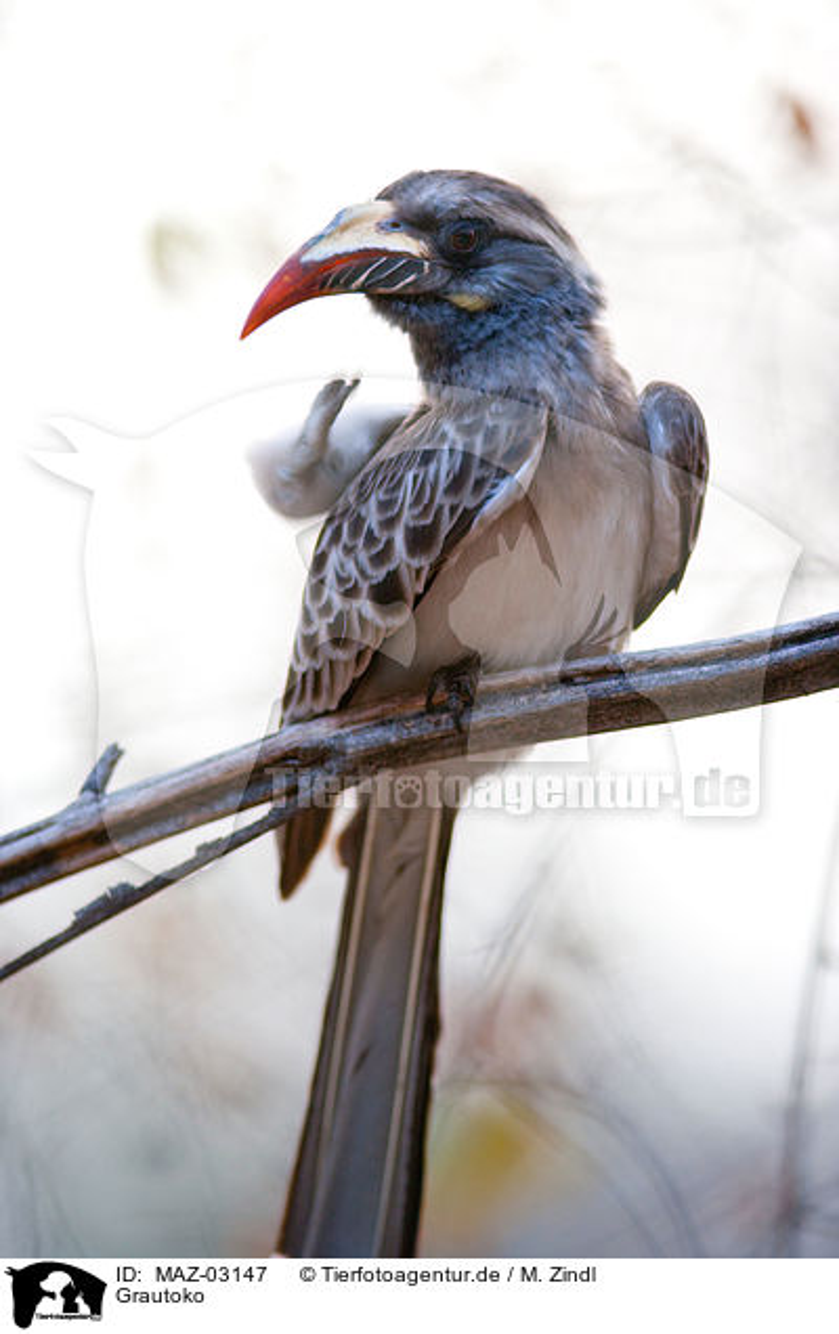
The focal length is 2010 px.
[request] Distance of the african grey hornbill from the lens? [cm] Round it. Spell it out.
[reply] Sixty-six centimetres
